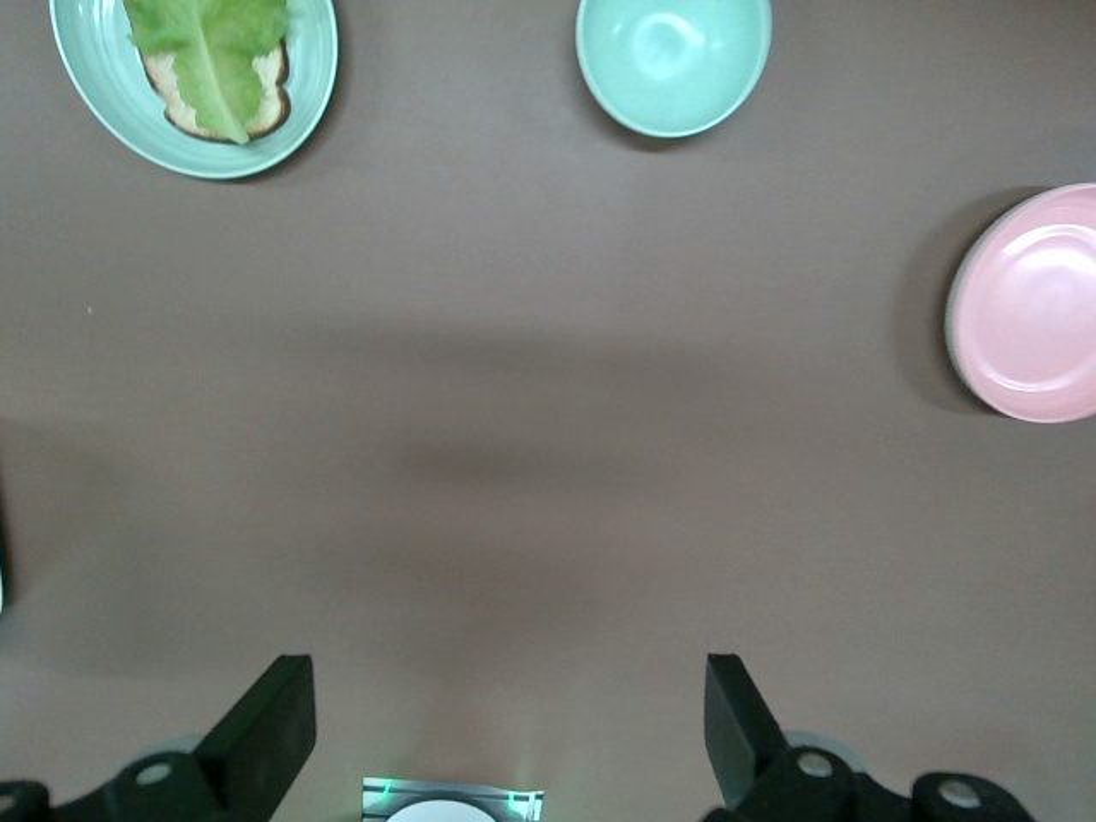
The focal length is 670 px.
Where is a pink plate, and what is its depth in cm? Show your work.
Pixel: (1036, 303)
Opposite edges: (1019, 204), (1019, 418)
Size in pixels = 418 - 204 = 214 px
Real size: about 18.7 cm
Distance from the camera = focal length * real size / size in pixels = 670 * 18.7 / 214 = 58.5 cm
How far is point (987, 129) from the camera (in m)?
0.53
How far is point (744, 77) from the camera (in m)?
0.48
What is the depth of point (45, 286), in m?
0.55
